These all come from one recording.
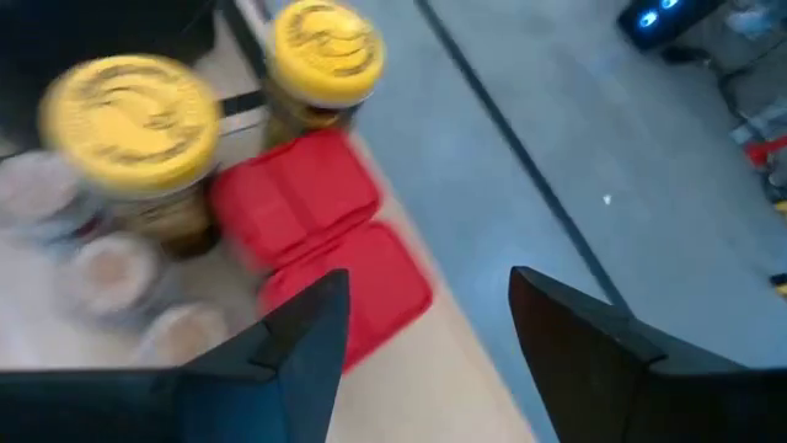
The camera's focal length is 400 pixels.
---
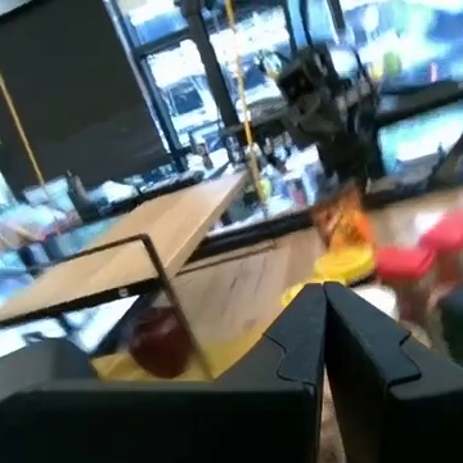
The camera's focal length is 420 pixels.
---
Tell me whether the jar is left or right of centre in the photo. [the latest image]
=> Right.
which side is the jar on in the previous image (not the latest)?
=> Left.
